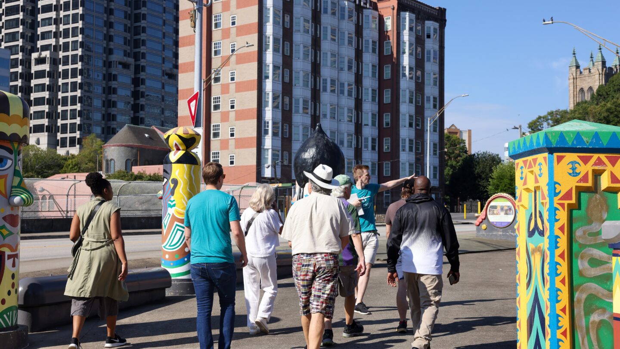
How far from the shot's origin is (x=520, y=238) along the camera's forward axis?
4711 mm

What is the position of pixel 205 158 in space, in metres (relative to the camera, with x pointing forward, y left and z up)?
(62.66, 10.30, 1.54)

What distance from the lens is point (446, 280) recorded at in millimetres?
13562

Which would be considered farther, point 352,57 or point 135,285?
point 352,57

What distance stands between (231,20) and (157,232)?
35168 mm

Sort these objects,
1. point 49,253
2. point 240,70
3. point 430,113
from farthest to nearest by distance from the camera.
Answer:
point 430,113, point 240,70, point 49,253

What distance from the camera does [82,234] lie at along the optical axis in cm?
691

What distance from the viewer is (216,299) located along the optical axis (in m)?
10.9

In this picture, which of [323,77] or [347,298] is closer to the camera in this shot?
[347,298]

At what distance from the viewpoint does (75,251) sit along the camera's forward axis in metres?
6.94

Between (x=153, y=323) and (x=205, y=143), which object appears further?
(x=205, y=143)

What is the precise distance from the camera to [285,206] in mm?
39000

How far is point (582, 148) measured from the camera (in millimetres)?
4059

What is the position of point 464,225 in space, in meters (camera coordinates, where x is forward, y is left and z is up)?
(47.38, -11.50, -3.79)

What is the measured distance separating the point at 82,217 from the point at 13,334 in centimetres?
141

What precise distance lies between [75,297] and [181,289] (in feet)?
14.2

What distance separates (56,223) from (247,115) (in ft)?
107

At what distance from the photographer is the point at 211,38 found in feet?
211

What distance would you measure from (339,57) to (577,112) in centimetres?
3103

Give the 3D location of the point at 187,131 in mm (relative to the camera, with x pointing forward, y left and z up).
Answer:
(10938, 2100, 735)

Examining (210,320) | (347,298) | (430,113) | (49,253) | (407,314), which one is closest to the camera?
(210,320)

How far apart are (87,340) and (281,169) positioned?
54.3m

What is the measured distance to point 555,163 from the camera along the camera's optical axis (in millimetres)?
4074
